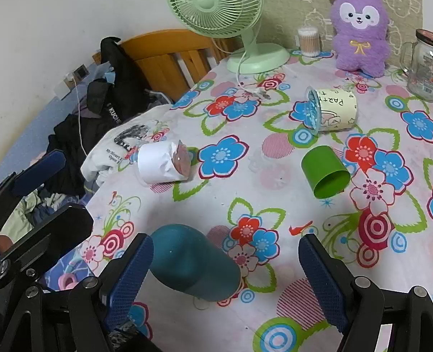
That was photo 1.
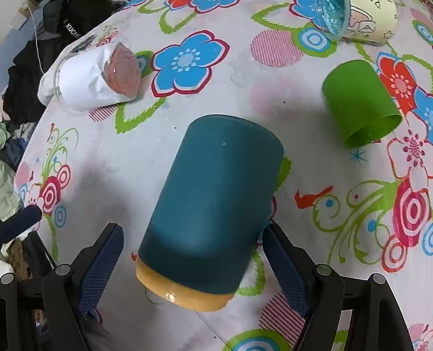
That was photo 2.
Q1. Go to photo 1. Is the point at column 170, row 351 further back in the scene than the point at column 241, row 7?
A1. No.

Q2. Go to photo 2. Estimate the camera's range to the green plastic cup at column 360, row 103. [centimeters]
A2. 10.4 cm.

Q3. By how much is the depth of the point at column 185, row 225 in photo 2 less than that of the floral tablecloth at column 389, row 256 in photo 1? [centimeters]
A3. 8.1 cm.

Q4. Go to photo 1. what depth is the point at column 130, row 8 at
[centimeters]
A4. 69.2 cm.

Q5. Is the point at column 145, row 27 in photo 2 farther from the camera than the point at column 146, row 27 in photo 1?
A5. No.

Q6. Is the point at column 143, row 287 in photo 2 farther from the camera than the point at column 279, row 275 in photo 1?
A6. No.

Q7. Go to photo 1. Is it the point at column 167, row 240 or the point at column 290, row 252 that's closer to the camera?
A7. The point at column 167, row 240.

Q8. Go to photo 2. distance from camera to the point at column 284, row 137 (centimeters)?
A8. 15.7 cm.

